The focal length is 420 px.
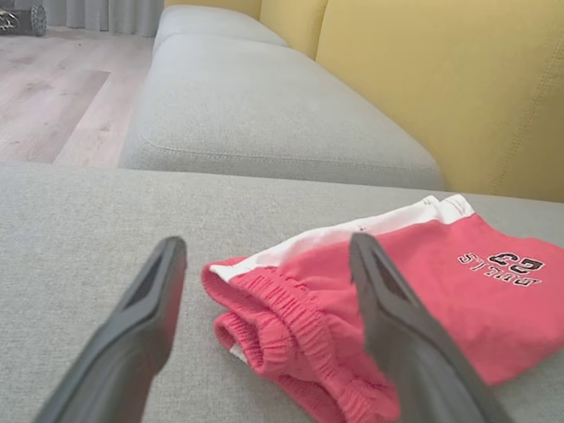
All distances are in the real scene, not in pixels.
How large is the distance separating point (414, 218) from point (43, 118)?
1.541 meters

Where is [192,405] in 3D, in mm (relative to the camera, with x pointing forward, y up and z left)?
(219, -103, 47)

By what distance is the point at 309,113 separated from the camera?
77.9cm

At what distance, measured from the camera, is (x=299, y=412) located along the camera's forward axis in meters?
0.226

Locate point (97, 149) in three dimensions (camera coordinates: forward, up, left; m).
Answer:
(1.348, 0.204, 0.606)

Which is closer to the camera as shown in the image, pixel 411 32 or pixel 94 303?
pixel 94 303

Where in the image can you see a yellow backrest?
(488, 56)

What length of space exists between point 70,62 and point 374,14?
1.849 metres

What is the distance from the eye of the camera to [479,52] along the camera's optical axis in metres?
0.754

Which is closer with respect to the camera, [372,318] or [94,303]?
[372,318]

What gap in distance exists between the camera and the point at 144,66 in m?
2.463

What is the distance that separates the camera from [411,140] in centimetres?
83.2

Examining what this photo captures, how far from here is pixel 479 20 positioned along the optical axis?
763 millimetres

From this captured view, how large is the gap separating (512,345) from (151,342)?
24.0 centimetres

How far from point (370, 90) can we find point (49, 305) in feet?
3.473

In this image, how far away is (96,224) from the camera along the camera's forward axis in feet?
1.130

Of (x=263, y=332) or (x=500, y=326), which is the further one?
(x=500, y=326)

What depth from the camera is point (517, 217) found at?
0.496 m
